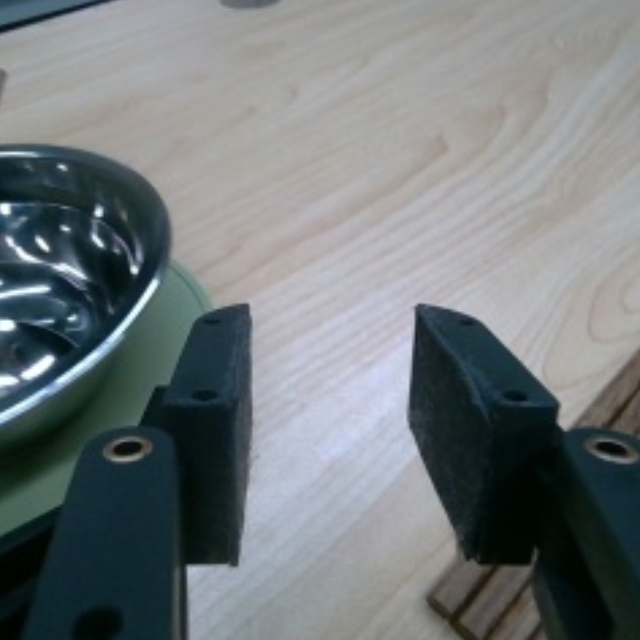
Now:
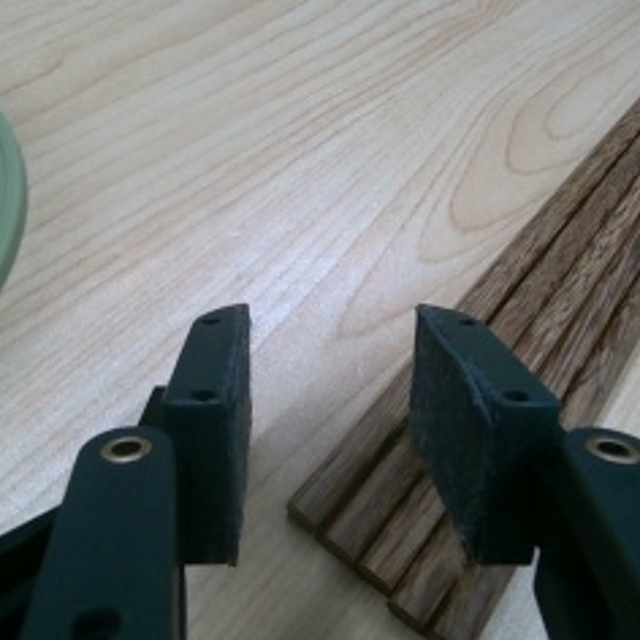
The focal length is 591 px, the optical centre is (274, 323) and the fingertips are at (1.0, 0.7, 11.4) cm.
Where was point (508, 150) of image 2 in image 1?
[589, 321]
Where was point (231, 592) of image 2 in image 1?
out of view
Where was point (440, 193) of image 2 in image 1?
[535, 358]
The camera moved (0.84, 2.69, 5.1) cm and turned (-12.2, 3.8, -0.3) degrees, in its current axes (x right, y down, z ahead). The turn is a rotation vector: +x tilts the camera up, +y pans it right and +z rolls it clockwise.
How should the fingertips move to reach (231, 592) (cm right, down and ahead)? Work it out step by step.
In image 1: out of view, so can't triangulate
Depth by eye ≈ 11.3 cm
Right of the camera = (x - centre x) × depth / focal length = (231 - 274) × 11.3 / 591 = -0.8 cm
Down from the camera = (y - centre y) × depth / focal length = (592 - 323) × 11.3 / 591 = 5.1 cm
From the fingertips = (right, down, depth) - fingertips = (-0.8, 5.1, 11.3) - (1.0, 0.7, 11.4) = (-1.8, 4.4, -0.1) cm
Between the fingers? no
